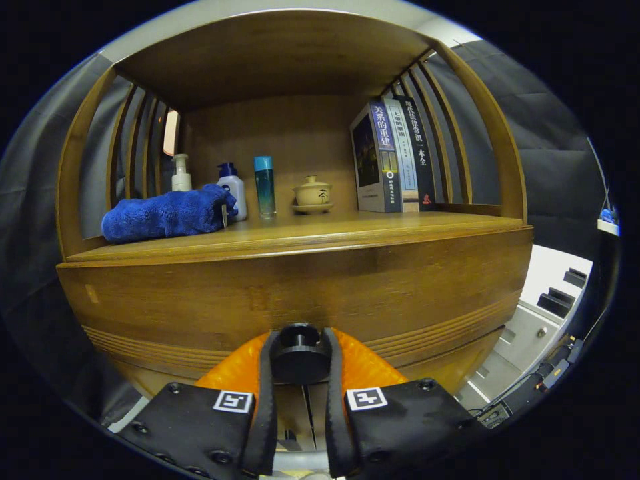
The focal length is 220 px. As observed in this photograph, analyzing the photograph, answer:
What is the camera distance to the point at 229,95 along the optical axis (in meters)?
0.38

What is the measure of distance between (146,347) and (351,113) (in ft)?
2.13

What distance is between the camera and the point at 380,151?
0.33 meters

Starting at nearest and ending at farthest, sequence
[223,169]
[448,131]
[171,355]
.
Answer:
[171,355], [448,131], [223,169]

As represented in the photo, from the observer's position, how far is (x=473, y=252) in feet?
0.56

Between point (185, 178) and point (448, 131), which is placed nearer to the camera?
point (448, 131)

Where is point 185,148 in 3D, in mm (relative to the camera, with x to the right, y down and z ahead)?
(-328, -269, 422)

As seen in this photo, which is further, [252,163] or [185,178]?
[252,163]

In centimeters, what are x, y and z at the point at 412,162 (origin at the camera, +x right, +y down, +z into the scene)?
(16.4, -15.6, 33.7)

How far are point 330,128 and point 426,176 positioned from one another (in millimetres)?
273

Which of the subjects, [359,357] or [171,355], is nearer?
[359,357]

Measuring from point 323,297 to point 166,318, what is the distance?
5.47 inches

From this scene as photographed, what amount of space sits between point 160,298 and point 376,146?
1.295 feet

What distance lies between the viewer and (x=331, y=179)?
492 mm

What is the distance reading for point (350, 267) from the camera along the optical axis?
0.518ft

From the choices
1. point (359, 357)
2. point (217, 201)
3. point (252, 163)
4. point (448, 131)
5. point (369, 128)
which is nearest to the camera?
point (359, 357)

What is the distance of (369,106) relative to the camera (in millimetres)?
323

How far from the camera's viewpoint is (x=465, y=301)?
18.0 centimetres

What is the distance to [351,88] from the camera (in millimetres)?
416

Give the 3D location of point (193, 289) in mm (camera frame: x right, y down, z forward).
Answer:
(-96, 43, 143)

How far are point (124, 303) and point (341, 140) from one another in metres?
0.54

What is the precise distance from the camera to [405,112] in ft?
1.04

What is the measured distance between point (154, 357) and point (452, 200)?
485 mm
